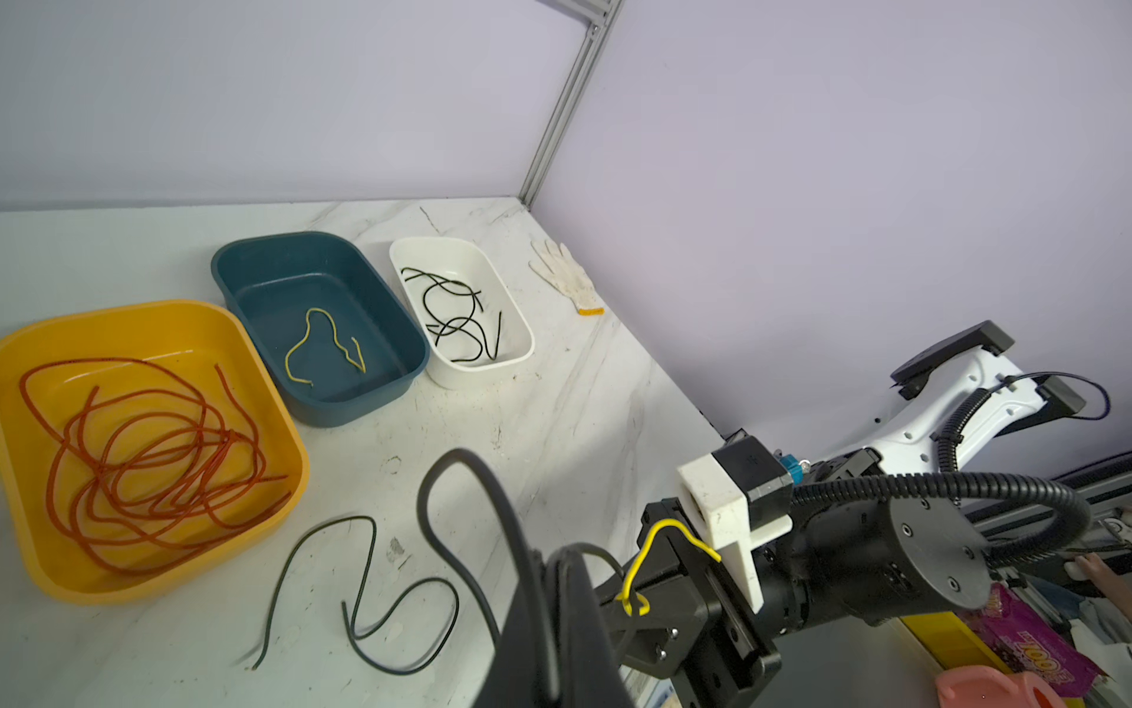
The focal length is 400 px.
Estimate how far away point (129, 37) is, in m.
0.42
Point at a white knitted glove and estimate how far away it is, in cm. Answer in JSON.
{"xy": [560, 269], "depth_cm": 86.6}
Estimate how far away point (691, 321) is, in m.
0.84
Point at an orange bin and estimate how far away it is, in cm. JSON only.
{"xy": [186, 335], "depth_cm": 41.5}
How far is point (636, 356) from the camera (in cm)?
81.2
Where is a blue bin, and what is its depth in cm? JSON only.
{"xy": [285, 274], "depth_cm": 52.9}
